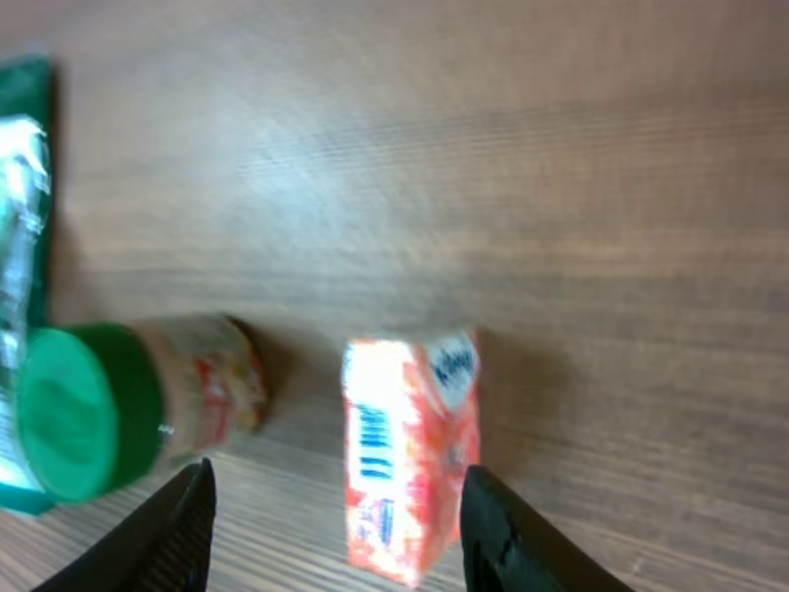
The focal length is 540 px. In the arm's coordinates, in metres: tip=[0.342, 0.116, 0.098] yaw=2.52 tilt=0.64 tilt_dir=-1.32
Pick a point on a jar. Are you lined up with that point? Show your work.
Jar: pixel (138, 392)
Spot straight below the gripper: (495, 381)
Error right in the picture ≈ -0.109 m
Error up in the picture ≈ -0.003 m
Picture right, in the arm's axes = (cos(yaw), sin(yaw)) = (cos(2.52), sin(2.52)) = (-0.813, 0.582)
Picture up, in the arm's axes = (-sin(yaw), cos(yaw)) = (-0.582, -0.813)
Move = error right × picture right + error up × picture up = -0.109 × (-0.813, 0.582) + (-0.003) × (-0.582, -0.813) = (0.090, -0.061) m
Goal = tip + move = (0.342, 0.116) + (0.090, -0.061) = (0.432, 0.055) m
Distance to move = √(0.090² + (-0.061)²) = 0.109 m
Lined up (within 0.02 m)? 0.109 ≥ 0.02, so no
